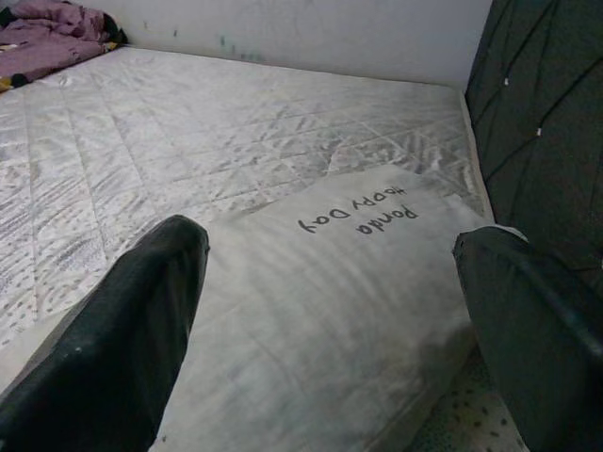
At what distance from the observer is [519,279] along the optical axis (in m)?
0.07

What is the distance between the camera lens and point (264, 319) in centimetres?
31.9

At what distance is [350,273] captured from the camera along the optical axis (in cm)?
36.2

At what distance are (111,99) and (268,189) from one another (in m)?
0.62

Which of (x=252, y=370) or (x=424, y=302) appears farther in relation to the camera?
(x=424, y=302)

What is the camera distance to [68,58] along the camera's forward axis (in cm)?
123.9

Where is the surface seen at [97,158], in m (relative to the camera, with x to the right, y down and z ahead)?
(-0.435, -0.135, 0.813)

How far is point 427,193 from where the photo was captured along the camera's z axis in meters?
0.48

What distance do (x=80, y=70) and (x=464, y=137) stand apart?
118.7cm

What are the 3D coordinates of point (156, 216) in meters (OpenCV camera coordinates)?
(-0.254, -0.010, 0.672)

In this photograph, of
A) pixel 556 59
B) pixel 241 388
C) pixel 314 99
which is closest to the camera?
pixel 241 388

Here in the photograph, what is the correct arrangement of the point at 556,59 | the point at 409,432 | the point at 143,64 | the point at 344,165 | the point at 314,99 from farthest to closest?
the point at 143,64 → the point at 314,99 → the point at 344,165 → the point at 556,59 → the point at 409,432

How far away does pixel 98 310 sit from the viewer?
61 millimetres

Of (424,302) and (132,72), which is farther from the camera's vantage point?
(132,72)

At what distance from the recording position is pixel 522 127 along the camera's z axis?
625 mm

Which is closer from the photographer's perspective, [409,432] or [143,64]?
[409,432]

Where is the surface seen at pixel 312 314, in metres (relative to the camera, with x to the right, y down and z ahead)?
(0.009, 0.079, 0.327)

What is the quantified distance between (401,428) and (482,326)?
0.27m

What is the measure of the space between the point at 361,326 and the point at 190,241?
0.877 feet

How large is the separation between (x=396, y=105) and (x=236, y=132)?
467mm

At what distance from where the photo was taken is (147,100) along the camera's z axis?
1.06m

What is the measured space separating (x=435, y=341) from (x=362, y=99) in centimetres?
89.6

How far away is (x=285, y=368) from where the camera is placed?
294 millimetres
